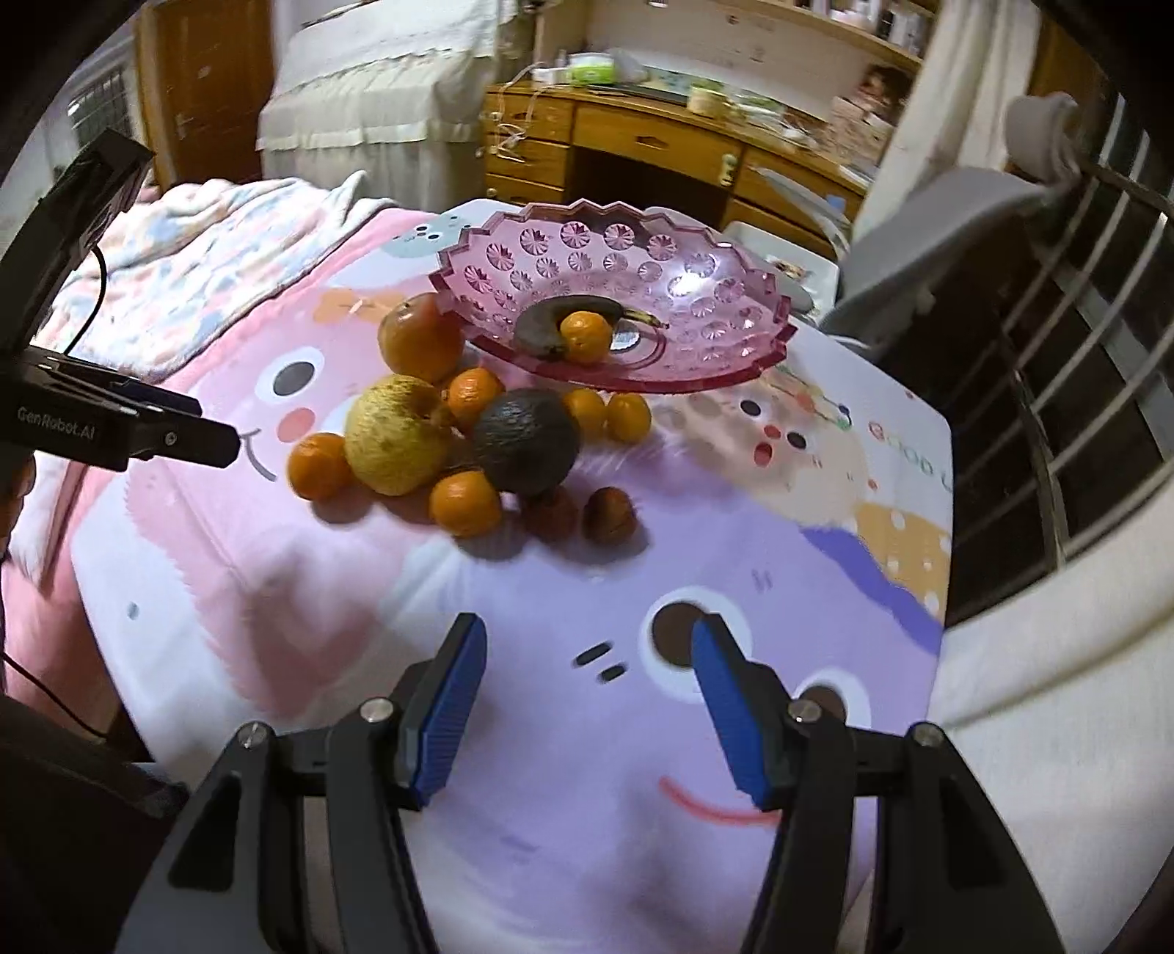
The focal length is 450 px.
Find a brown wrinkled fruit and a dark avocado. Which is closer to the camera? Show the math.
Brown wrinkled fruit: pixel (609, 514), depth ~ 24.8 cm
Dark avocado: pixel (523, 439), depth ~ 20.9 cm
Comparison: 20.9 < 24.8
Closer to the camera: dark avocado
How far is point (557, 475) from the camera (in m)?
0.222
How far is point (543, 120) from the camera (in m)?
0.953
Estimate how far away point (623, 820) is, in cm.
18.6
